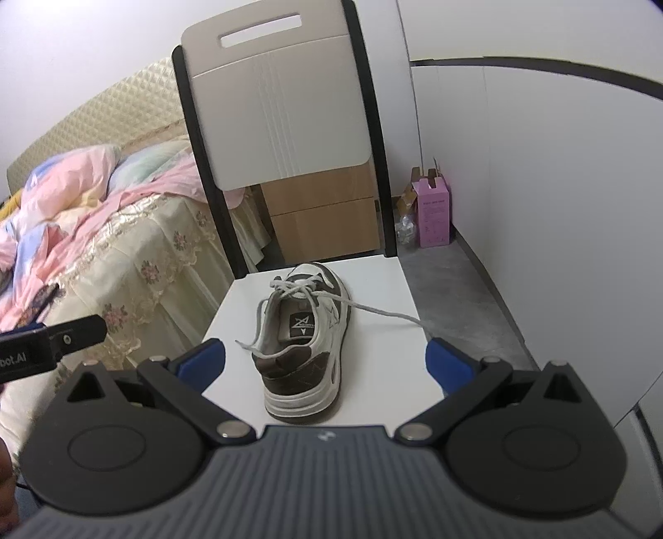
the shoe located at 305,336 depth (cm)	39
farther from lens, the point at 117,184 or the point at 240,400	point at 117,184
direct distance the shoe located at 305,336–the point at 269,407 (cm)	10
